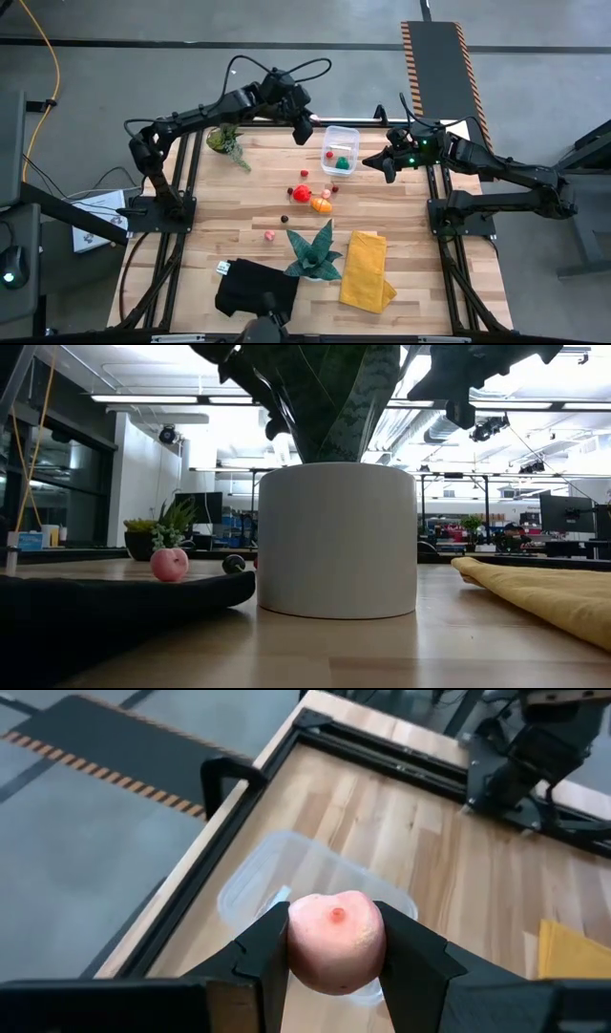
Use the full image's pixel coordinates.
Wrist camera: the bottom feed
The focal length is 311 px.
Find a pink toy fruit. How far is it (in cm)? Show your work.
Position in the image: (336, 940)
Edge pixels: (333, 895), (339, 994)
Size in pixels = √((339 − 333)² + (994 − 895)²) = 99 px
True size ≈ 2.9 cm
Depth = focal length × true size ÷ size in pixels = 311 × 2.9 ÷ 99 = 9.1 cm
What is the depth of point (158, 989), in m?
0.034
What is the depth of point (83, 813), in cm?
141.6
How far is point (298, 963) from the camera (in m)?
0.089
